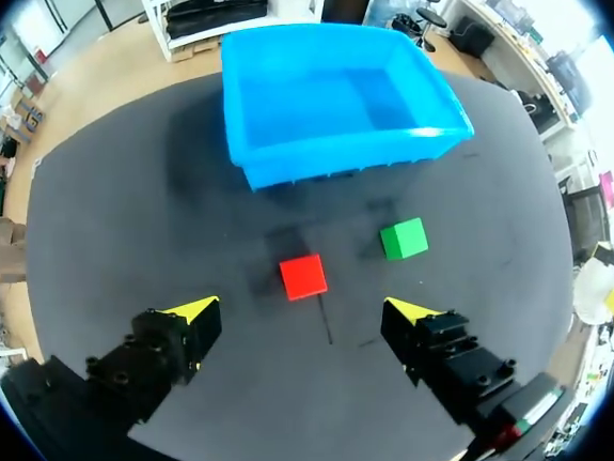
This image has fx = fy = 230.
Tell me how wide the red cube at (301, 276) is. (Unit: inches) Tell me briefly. Somewhere near 1.2 inches.
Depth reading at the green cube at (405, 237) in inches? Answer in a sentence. It's roughly 6.9 inches from the lens.
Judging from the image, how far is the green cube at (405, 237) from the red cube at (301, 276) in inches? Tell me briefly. Around 3.6 inches, point to point.
